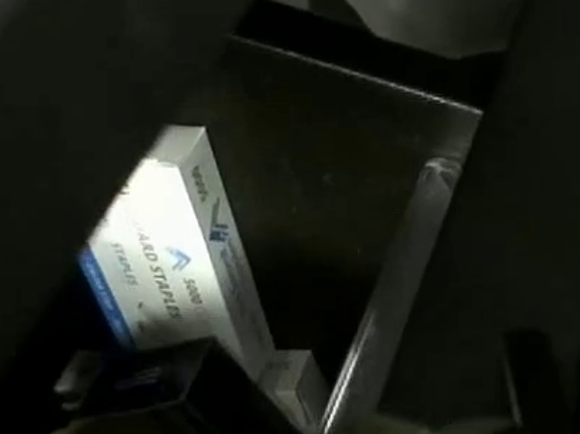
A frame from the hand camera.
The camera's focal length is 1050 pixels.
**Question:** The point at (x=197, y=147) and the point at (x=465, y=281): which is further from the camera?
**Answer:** the point at (x=197, y=147)

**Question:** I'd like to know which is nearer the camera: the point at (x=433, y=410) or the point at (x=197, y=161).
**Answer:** the point at (x=433, y=410)

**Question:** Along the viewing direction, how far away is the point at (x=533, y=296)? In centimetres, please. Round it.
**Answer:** about 21 centimetres

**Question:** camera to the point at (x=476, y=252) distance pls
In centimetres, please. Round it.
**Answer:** about 22 centimetres

